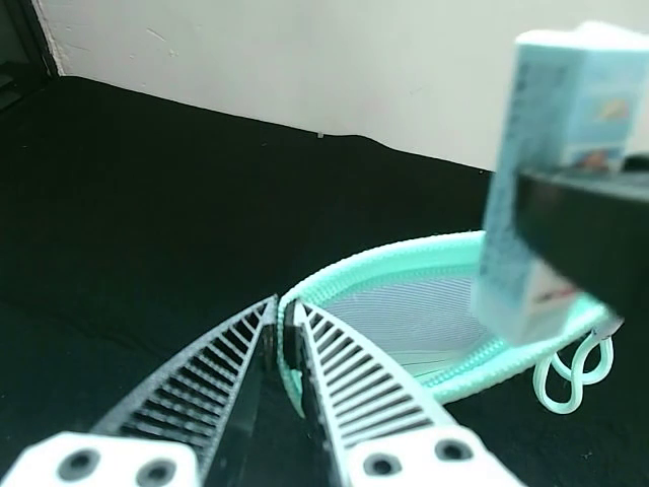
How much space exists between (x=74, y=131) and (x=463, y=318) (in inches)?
20.78

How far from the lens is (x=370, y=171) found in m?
0.49

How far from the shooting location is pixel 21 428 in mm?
293

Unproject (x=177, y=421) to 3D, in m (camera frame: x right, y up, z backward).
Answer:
(-0.028, -0.034, -0.089)

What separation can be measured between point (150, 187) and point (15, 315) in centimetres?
16.9

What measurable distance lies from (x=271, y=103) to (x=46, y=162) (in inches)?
9.84

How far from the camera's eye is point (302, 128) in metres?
0.50

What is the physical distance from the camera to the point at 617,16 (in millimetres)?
350

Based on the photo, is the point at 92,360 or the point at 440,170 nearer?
the point at 92,360

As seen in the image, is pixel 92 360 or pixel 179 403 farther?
pixel 92 360

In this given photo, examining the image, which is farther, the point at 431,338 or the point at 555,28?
the point at 555,28

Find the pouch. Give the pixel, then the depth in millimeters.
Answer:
(406, 305), 163 millimeters

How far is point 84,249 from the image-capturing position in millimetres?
403

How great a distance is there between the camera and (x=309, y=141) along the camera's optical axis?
1.757ft

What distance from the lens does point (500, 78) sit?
16.05 inches

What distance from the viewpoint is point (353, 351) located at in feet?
0.36

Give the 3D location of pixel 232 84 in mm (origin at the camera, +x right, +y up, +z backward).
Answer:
(-98, 170, -488)

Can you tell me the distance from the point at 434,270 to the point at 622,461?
0.24 m

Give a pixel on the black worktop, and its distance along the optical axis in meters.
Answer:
[133,203], 0.445 meters

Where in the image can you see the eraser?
[532, 112]
